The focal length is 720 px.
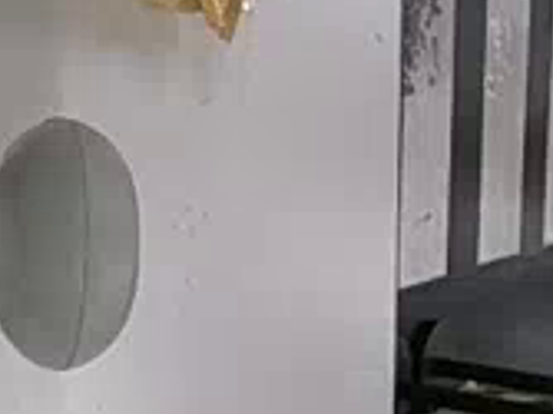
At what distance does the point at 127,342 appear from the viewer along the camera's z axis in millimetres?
303

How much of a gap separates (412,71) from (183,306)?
2.175 m

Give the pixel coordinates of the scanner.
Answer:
(67, 243)

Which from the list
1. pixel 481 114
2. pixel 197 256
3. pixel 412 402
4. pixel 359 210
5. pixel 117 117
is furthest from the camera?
pixel 481 114

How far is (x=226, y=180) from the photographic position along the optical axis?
14.12 inches

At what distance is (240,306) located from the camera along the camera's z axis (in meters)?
0.372

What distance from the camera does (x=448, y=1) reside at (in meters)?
2.622

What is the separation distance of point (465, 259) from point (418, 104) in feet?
2.407

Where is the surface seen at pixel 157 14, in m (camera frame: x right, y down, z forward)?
(-0.053, -0.084, 0.312)

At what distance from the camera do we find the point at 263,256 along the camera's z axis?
0.388 m

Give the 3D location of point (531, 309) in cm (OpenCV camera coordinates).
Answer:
(121.0, 50.4, 371.0)

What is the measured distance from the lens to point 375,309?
502 millimetres

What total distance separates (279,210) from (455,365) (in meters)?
2.319

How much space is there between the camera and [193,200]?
0.338 m

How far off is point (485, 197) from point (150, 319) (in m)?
2.855

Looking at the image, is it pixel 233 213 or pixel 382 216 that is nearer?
pixel 233 213

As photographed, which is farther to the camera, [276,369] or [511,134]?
[511,134]

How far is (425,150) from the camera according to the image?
2524 mm
